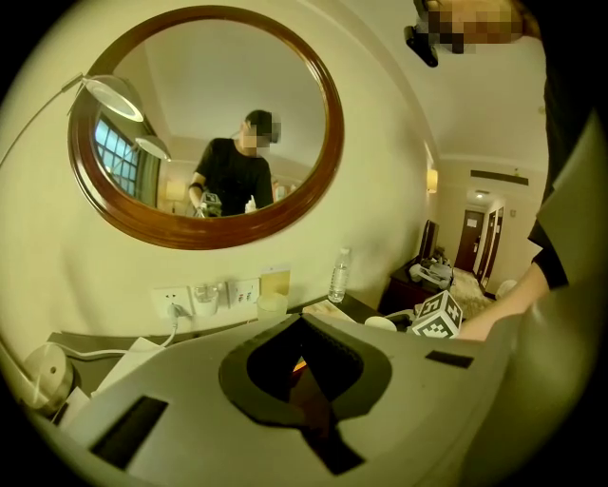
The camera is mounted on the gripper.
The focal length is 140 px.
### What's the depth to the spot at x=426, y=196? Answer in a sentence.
I'd estimate 1.559 meters.

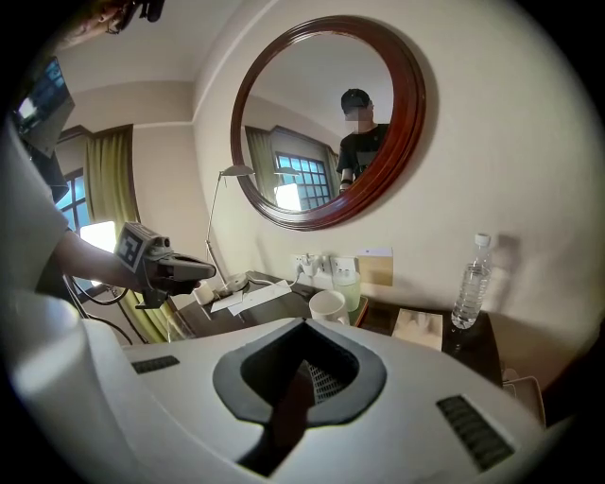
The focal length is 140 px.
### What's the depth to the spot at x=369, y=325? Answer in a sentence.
I'd estimate 0.326 meters.

